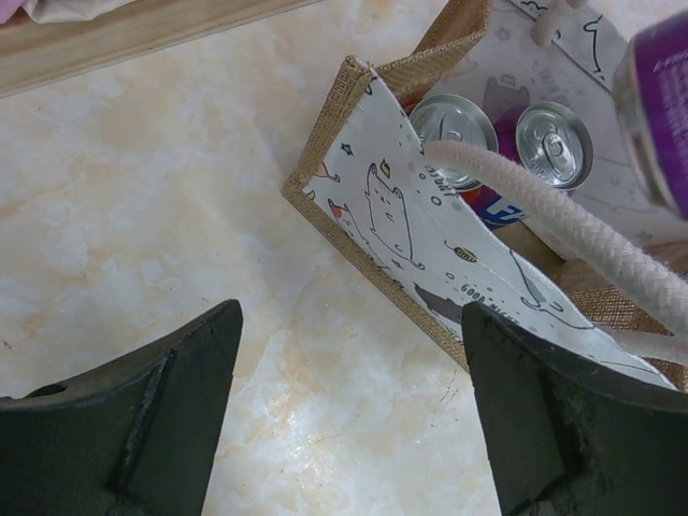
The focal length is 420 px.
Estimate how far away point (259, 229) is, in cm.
29.8
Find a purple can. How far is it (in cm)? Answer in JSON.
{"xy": [650, 77], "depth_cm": 11.8}
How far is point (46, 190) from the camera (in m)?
0.263
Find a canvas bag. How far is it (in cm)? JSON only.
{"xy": [433, 266], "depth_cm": 21.5}
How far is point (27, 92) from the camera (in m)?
0.268
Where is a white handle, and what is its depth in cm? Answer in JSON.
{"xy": [656, 289], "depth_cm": 8.9}
